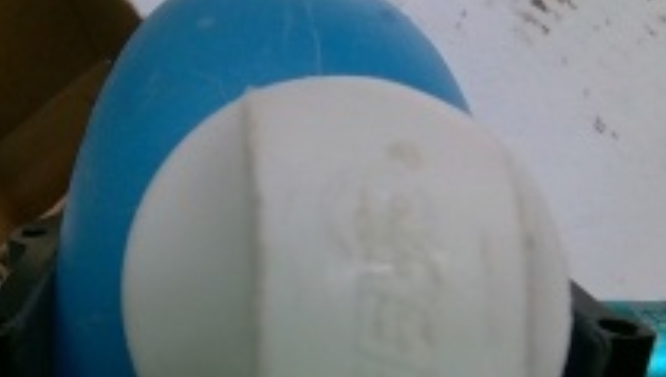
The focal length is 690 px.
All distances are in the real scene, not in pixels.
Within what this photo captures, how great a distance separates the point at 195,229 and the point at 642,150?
1.365 feet

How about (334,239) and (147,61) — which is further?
(147,61)

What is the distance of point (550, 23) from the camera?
44.3cm

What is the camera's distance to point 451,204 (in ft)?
0.214

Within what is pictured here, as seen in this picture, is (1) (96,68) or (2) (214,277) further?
(1) (96,68)

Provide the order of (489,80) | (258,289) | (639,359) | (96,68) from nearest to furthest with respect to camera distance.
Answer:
(258,289) < (639,359) < (96,68) < (489,80)

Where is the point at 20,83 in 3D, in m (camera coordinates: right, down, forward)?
(-0.164, -0.056, 0.347)

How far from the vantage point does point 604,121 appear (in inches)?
17.18

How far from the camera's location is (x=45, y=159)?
38.1cm

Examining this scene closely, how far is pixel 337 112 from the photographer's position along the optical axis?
70 mm

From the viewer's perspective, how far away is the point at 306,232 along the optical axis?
6.1 cm

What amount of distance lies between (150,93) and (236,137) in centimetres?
2.1

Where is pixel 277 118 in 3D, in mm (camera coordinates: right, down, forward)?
(-6, -7, 69)

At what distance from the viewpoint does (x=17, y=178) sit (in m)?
0.376

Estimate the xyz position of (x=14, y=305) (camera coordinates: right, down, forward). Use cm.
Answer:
(-3.8, 1.4, 7.7)

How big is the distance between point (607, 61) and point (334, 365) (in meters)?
0.425

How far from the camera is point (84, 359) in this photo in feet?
0.261

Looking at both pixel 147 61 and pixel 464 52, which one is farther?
pixel 464 52

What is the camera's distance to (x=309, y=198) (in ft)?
0.205

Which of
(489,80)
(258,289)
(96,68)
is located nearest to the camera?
(258,289)

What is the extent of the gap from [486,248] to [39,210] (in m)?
0.359

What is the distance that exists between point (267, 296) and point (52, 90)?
1.191 ft
